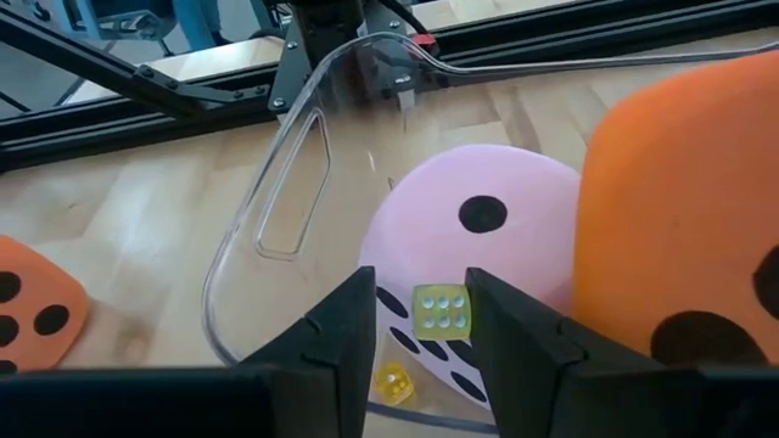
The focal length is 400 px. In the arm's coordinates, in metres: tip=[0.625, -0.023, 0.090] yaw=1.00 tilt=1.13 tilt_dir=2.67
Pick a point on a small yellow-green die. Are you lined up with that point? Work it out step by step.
Small yellow-green die: at (441, 312)
Going straight down, the gripper lands at: (452, 402)
Error right in the picture: about 0.003 m
Error up in the picture: about -0.010 m (as if seen from straight overhead; perspective puts the point's pixel above the landing spot)
Picture right, in the arm's axes = (cos(yaw), sin(yaw)) = (cos(1.00), sin(1.00)) = (0.540, 0.841)
Picture up, in the arm's axes = (-sin(yaw), cos(yaw)) = (-0.841, 0.540)
Move = error right * picture right + error up * picture up = 0.003 * (0.540, 0.841) + (-0.010) * (-0.841, 0.540) = (0.010, -0.003) m
New position = tip + move = (0.625, -0.023) + (0.010, -0.003) = (0.635, -0.026) m
Distance to move = sqrt(0.010^2 + (-0.003)^2) = 0.010 m
Lined up (within 0.02 m)? 0.010 < 0.02, so yes
